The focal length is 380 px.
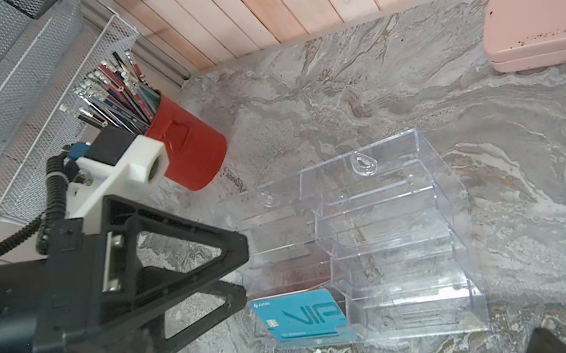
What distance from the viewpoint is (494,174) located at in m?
0.298

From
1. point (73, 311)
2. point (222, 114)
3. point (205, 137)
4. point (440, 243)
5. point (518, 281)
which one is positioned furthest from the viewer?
point (222, 114)

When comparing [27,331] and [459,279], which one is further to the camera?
[459,279]

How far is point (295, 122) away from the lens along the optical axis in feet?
1.668

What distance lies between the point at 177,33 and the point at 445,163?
1.885 ft

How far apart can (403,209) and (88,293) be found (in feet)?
0.807

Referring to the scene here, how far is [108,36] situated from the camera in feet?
2.175

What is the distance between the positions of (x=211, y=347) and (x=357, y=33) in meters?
0.394

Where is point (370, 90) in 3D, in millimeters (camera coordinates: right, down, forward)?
(104, -96, 437)

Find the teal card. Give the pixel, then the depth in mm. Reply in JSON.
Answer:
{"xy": [302, 317], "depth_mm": 339}

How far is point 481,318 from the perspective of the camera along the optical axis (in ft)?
0.876

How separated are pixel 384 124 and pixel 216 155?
0.888 ft

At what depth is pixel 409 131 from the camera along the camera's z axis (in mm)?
355

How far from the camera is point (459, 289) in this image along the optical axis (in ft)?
0.936

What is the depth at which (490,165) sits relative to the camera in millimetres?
303

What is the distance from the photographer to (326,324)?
1.083 ft

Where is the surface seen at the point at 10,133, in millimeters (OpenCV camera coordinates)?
(-371, -60, 594)

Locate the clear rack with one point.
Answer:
[383,223]

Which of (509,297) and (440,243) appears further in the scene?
(440,243)
